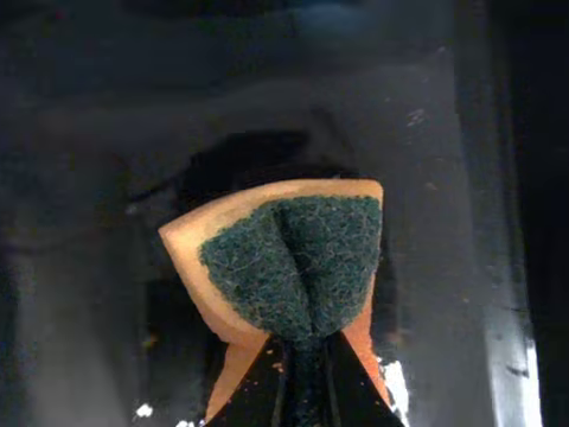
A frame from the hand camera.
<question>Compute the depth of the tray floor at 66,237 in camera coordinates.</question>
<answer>The camera is separated from the tray floor at 66,237 by 11.5 cm.</answer>
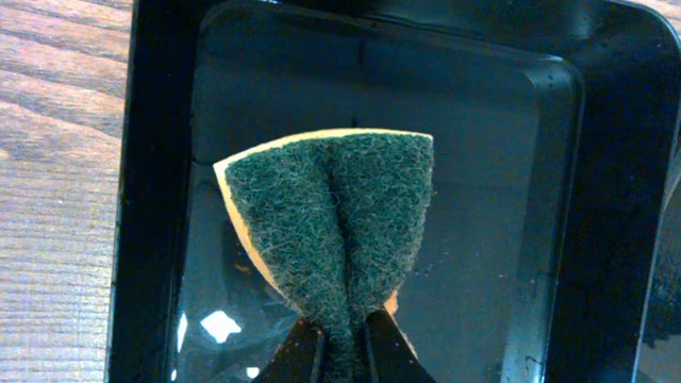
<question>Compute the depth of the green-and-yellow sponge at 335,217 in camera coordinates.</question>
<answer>The camera is separated from the green-and-yellow sponge at 335,217 by 8.5 cm.</answer>
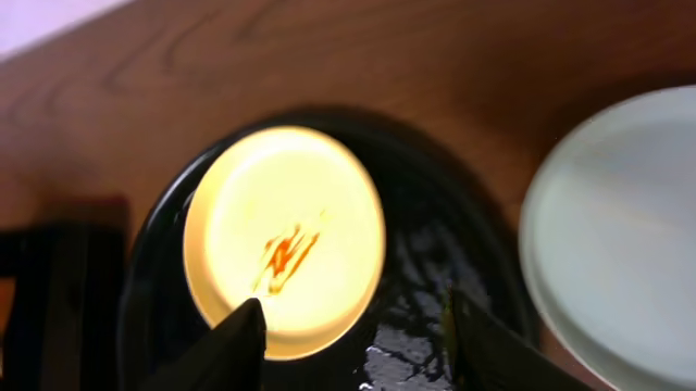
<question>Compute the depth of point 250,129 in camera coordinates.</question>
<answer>The camera is separated from point 250,129 by 32.6 cm.</answer>
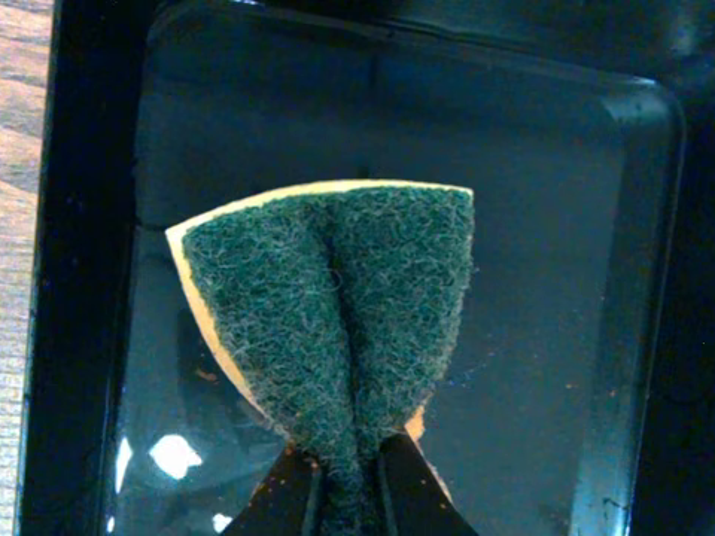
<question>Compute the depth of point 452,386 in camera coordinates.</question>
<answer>The camera is separated from point 452,386 by 15.9 cm.</answer>
